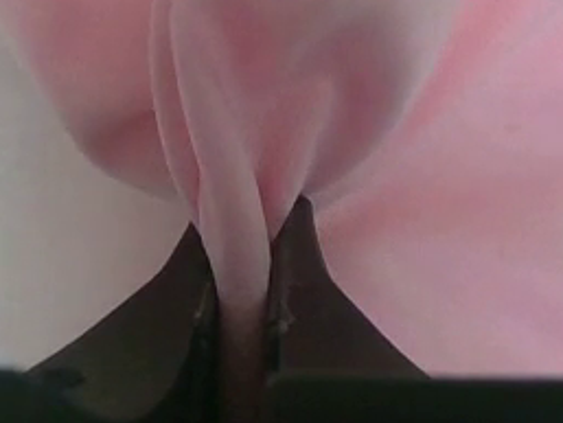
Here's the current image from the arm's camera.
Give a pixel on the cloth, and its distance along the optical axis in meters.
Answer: (426, 42), 0.15 metres
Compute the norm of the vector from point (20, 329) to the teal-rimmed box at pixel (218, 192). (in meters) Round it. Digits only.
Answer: teal-rimmed box not visible
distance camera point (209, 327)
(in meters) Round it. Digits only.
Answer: 0.09
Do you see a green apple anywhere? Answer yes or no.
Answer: no
